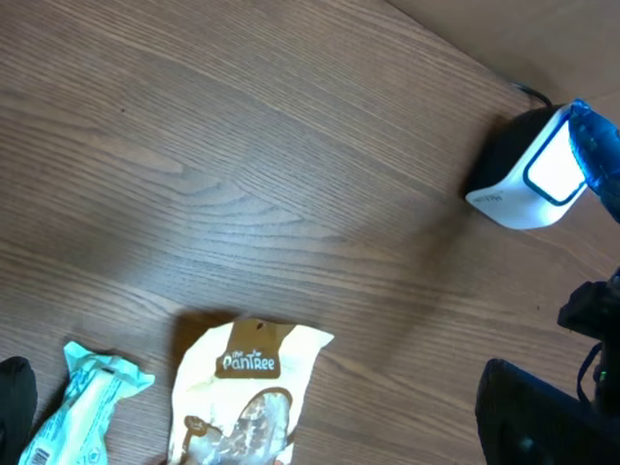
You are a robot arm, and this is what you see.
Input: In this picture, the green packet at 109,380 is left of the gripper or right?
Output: left
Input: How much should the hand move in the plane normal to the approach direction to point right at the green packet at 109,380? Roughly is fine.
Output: 5 in left; 7 in down
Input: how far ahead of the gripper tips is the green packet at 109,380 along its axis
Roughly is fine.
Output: 7 in
